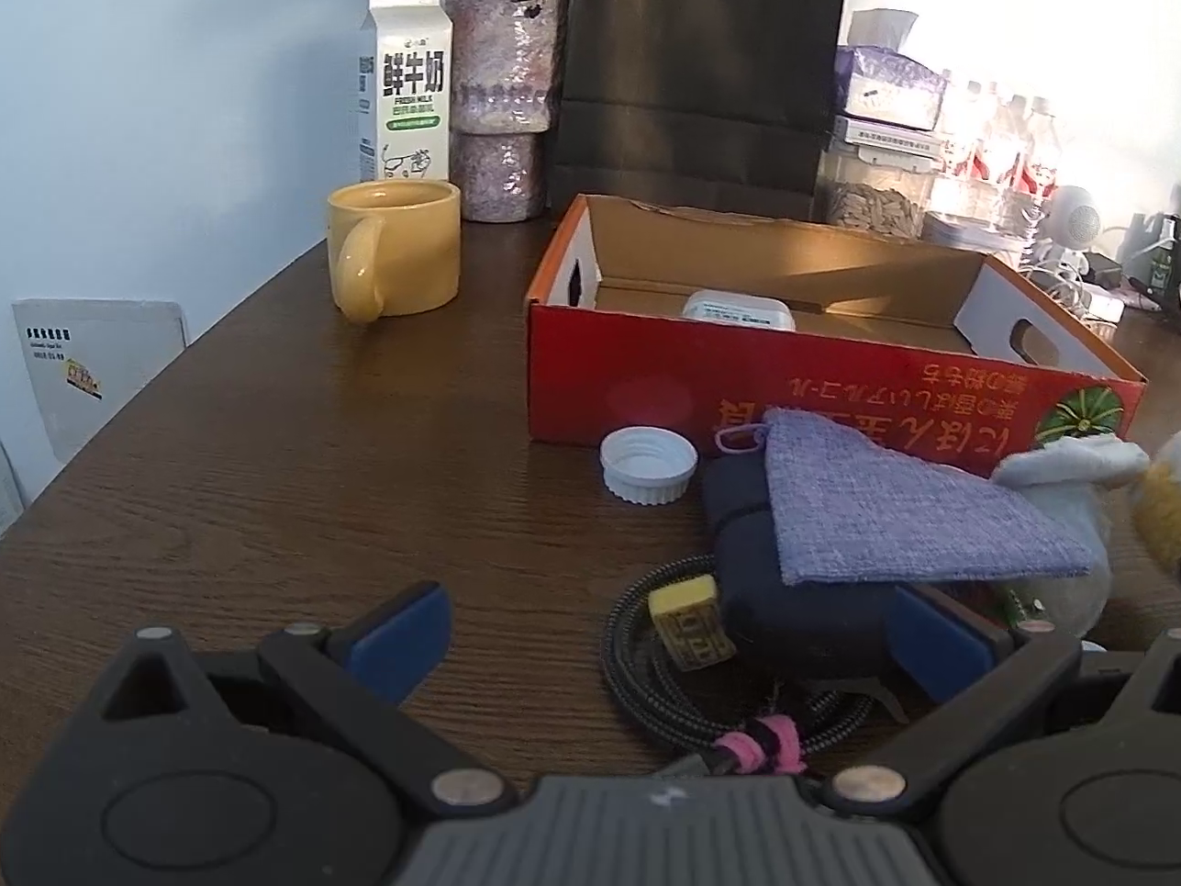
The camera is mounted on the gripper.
**Question:** The yellow mug is how far from the camera?
a. 22.1 cm
b. 40.6 cm
**Answer:** b

**Question:** The purple cloth is how far from the camera?
a. 35.8 cm
b. 58.6 cm
c. 21.8 cm
**Answer:** c

**Question:** The red cardboard box is how far from the camera?
a. 15.0 cm
b. 30.9 cm
c. 64.0 cm
d. 7.2 cm
**Answer:** b

**Question:** The white cap is how far from the camera?
a. 29.9 cm
b. 63.8 cm
c. 289.5 cm
d. 135.9 cm
**Answer:** a

**Question:** The dark pouch is how far from the camera?
a. 11.0 cm
b. 17.6 cm
**Answer:** b

